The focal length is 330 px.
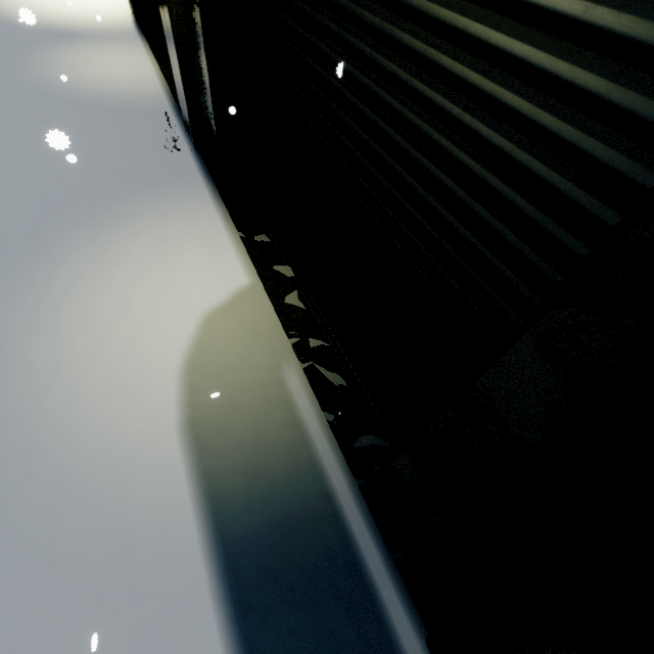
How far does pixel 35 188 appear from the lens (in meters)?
4.60

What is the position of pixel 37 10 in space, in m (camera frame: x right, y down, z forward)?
(-8.15, -8.90, 9.20)

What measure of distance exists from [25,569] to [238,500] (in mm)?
1417

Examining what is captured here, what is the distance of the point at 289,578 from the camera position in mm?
2354

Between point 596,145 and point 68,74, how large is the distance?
994cm

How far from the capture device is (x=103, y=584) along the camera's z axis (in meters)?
2.22

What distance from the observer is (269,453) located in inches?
112

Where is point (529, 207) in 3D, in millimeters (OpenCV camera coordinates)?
(820, -481, 1322)

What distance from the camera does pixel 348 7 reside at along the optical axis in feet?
6.43

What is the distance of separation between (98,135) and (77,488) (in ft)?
19.3

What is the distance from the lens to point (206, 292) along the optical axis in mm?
3846

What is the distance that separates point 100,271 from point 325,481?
346cm

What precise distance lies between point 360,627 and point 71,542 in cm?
212

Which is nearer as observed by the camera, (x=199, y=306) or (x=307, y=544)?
(x=307, y=544)

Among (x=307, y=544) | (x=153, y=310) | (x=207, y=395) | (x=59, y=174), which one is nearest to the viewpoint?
(x=307, y=544)

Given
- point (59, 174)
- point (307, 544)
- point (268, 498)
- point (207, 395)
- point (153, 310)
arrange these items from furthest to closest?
1. point (59, 174)
2. point (153, 310)
3. point (207, 395)
4. point (268, 498)
5. point (307, 544)

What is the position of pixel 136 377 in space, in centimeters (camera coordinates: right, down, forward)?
(-182, 48, 312)

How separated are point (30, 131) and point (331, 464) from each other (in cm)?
719

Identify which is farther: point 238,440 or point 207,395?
point 207,395

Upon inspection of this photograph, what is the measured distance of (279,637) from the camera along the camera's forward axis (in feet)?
7.09

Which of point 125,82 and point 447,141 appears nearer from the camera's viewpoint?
point 447,141

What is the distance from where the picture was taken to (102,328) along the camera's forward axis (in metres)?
3.39

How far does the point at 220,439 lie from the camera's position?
2863 millimetres
